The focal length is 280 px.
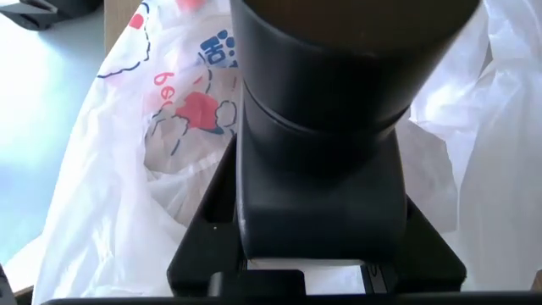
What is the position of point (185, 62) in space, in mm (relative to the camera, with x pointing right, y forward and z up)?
(-72, 227, 74)

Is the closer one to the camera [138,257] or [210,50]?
[138,257]

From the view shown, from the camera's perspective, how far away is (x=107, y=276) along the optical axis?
0.478 ft

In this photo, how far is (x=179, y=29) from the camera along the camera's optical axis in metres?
0.216

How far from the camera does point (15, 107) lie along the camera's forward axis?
1308 mm

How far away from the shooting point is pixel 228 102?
25.6cm

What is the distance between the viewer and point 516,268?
18.2cm

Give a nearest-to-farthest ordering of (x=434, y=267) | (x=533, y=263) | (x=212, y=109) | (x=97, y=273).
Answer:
(x=434, y=267) < (x=97, y=273) < (x=533, y=263) < (x=212, y=109)

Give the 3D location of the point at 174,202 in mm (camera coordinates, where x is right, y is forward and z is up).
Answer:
(-84, 239, -45)

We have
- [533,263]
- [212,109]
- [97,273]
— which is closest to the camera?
[97,273]

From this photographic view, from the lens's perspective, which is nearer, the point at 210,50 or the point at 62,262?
the point at 62,262

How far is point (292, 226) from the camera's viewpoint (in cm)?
6.6

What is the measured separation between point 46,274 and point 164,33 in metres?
0.170

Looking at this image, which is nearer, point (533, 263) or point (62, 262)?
point (62, 262)

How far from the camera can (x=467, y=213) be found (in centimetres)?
19.3

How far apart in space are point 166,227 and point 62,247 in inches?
3.01

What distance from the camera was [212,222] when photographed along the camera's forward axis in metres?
0.083

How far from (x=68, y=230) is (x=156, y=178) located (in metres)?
0.099

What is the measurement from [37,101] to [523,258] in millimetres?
1727

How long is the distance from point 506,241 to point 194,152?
24.7 centimetres

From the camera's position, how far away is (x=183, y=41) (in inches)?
8.69

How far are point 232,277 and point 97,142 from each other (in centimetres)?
13.9

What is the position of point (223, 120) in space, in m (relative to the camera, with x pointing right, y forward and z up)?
(-0.044, 0.252, 0.028)
